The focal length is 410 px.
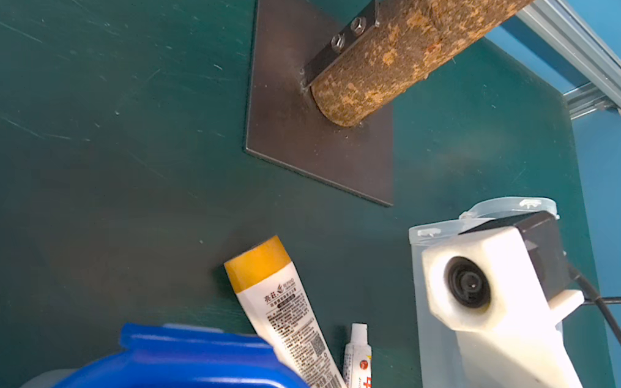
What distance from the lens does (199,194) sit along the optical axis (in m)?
0.235

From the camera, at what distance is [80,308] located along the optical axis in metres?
0.188

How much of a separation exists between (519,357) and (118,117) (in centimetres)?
20.8

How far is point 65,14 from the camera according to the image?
0.218 meters

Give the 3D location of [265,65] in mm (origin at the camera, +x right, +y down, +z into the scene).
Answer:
(-30, -78, 282)

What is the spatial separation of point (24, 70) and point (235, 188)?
11.3 cm

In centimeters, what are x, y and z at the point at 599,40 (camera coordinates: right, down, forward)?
(36.2, -17.6, 52.9)

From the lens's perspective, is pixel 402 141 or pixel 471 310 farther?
pixel 402 141

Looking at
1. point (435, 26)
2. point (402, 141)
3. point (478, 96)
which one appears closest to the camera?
point (435, 26)

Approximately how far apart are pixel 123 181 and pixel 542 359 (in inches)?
7.75

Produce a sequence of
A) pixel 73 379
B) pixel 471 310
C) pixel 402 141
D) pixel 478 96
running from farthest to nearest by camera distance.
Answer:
pixel 478 96 > pixel 402 141 > pixel 471 310 > pixel 73 379

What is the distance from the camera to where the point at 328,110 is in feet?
0.990

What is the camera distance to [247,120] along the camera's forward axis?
265mm

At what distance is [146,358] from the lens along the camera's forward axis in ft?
0.277

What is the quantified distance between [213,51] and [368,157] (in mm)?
131

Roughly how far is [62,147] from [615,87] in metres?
0.676

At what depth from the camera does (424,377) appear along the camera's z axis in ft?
1.011

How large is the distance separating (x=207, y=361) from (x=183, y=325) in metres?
0.133

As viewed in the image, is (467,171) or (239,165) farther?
(467,171)

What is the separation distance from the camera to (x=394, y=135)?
1.137 ft

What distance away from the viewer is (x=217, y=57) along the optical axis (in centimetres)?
26.4

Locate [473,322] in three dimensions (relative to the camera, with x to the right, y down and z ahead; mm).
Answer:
(51, 38, 125)

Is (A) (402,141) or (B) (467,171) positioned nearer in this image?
(A) (402,141)
